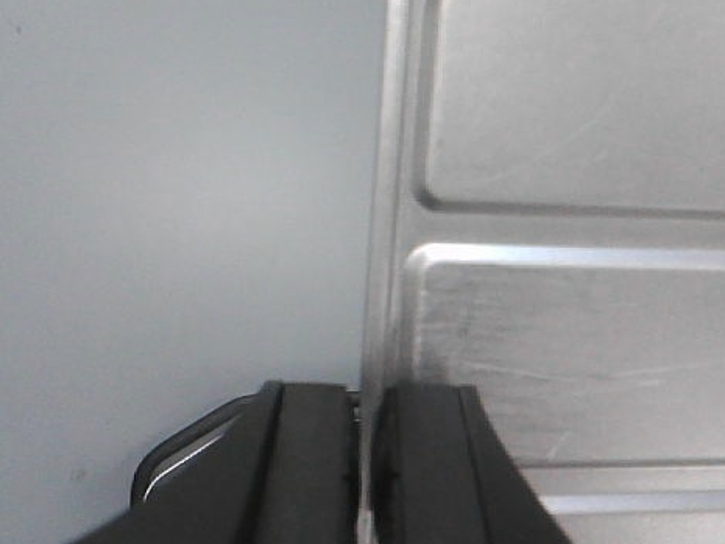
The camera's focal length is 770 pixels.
Operator: Depth comparison between the grey floor seen at (108, 212) and the tray seen at (636, 243): which is farther?
Robot: the grey floor
Operator: Can you tell how far the surface at (205, 53) is from the camera?
Robot: 973mm
Operator: Which is more close to camera, the surface at (384, 368) or the surface at (683, 487)?
Robot: the surface at (384, 368)
Operator: Tell me if the surface at (300, 245) is nearer to the camera than 2000mm. Yes or no?
Robot: yes
Operator: Between the surface at (208, 38) and the surface at (401, 483), which is further from where the shot was taken?
Robot: the surface at (208, 38)
Operator: How far are the grey floor seen at (108, 212) and the surface at (384, 368) from each other?
Robot: 894mm
Operator: How far into the scene is the surface at (329, 36), counting from the camera?
Robot: 999mm
